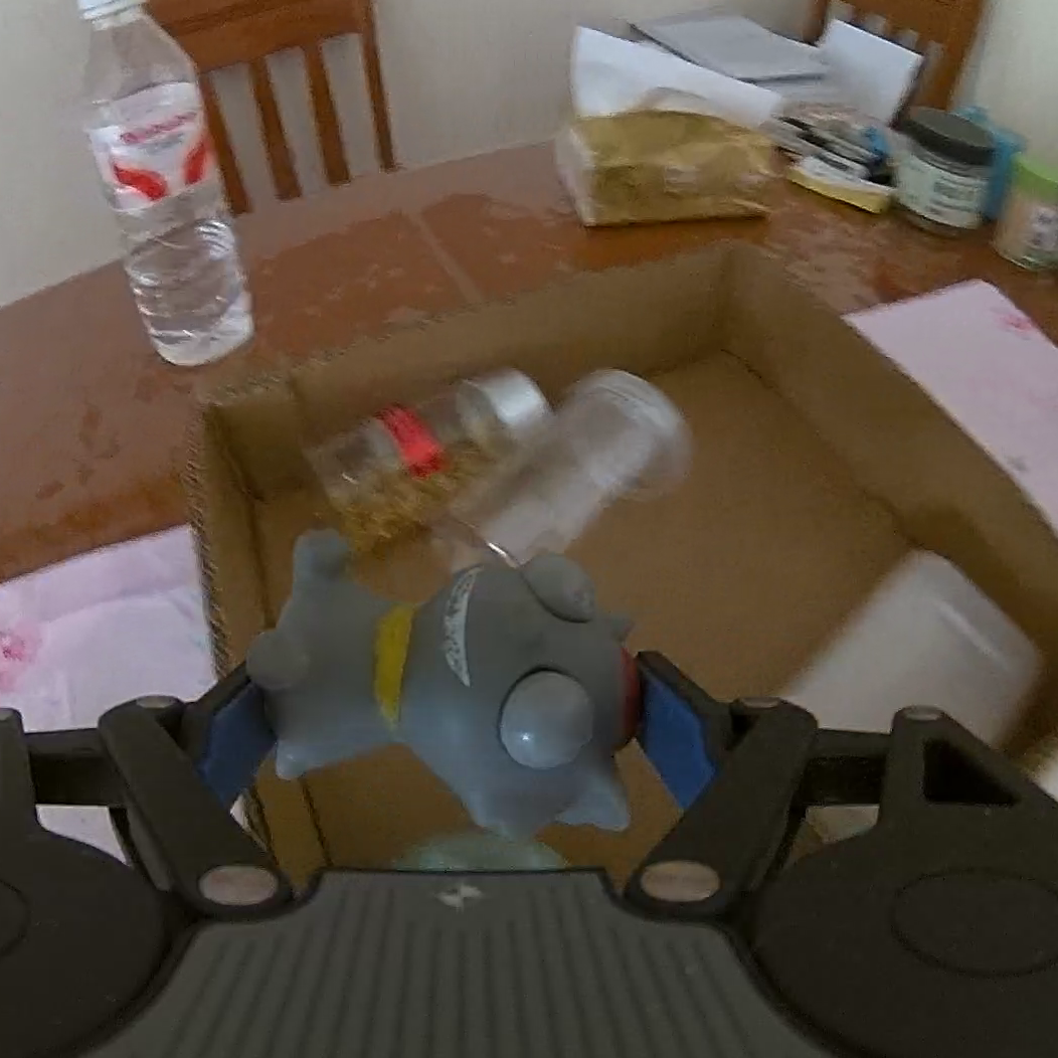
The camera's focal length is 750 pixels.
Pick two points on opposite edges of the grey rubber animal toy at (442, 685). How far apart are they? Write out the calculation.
Actual span ≈ 6.9 cm
Endpoints: (247, 664), (638, 707)
Apparent span = sqrt((638 - 247)^2 + (707 - 664)^2) = 393 px
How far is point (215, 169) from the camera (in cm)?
34.6
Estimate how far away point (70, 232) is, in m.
1.030
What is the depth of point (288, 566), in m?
0.287
